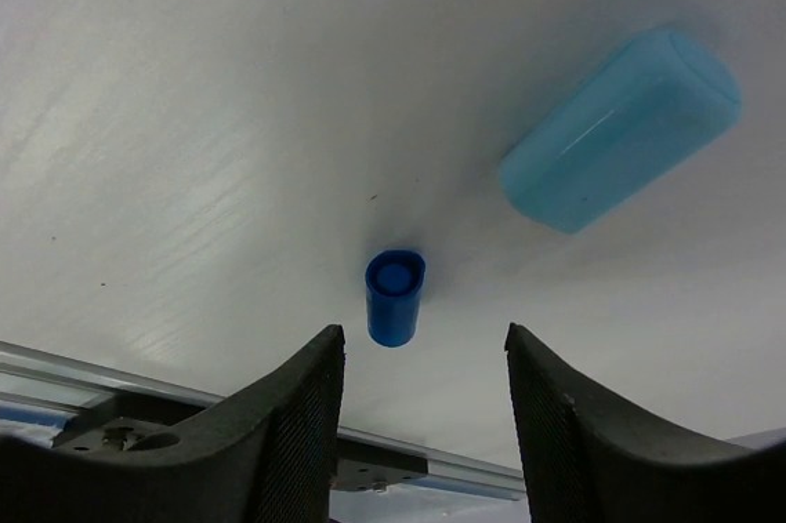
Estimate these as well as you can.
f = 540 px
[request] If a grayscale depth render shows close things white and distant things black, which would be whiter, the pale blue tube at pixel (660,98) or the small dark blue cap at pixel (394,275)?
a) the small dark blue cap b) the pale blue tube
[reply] b
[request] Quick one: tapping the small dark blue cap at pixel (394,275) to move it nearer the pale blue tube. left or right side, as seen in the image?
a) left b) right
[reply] a
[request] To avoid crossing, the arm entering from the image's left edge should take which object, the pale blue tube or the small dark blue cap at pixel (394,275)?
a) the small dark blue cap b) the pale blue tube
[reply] a
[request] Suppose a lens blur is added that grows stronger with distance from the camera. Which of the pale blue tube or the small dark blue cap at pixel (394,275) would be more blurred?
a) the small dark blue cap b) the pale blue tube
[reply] a
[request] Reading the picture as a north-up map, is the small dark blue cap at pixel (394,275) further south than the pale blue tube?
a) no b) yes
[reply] b
